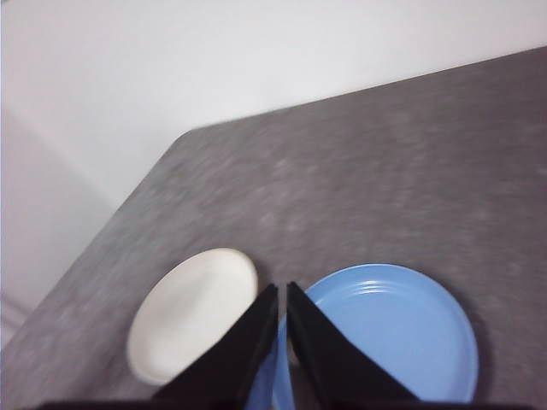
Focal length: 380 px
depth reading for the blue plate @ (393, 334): 38.9 centimeters.
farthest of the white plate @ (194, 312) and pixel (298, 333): The white plate @ (194, 312).
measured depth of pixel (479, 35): 62.2 centimeters.
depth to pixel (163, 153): 103.4 centimeters.
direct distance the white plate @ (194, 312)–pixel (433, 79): 55.3 centimeters.
